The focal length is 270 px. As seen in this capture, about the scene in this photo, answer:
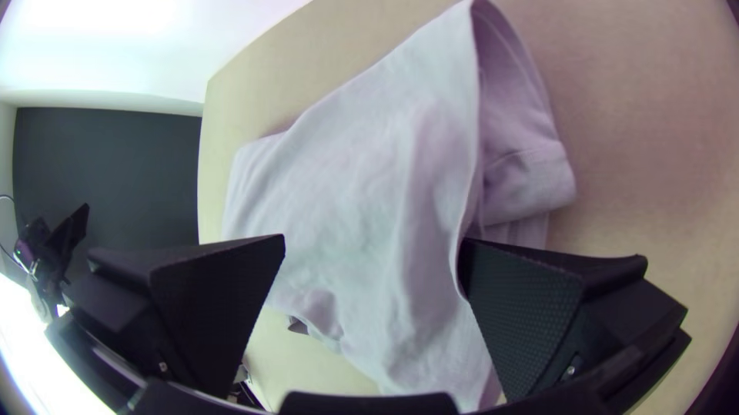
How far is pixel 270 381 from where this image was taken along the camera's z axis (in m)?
0.340

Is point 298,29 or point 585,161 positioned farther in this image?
point 298,29

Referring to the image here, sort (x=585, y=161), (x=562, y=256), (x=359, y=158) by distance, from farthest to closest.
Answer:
1. (x=359, y=158)
2. (x=585, y=161)
3. (x=562, y=256)

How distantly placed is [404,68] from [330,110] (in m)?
0.063

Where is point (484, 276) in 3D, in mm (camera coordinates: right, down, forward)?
(39, 34, 78)

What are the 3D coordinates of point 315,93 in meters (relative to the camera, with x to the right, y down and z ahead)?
(-0.048, -0.076, 0.232)

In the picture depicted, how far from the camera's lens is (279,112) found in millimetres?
279

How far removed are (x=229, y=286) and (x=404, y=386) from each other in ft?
0.394

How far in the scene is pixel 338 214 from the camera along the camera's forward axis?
0.491 ft

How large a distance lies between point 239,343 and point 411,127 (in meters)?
0.109

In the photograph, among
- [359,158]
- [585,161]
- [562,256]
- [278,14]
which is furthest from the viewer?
[278,14]

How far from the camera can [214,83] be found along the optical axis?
0.528 m

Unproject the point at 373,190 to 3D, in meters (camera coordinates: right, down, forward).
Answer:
(0.003, 0.008, 0.135)

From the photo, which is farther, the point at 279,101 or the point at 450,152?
the point at 279,101

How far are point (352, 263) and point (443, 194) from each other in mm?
82

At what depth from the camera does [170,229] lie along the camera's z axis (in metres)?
1.208

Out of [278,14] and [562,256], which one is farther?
[278,14]

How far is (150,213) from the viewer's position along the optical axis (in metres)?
1.121

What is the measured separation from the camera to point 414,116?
11.4 centimetres

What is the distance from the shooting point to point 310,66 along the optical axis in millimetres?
241

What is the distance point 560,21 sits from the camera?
0.094m

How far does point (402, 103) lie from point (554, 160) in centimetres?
7.5
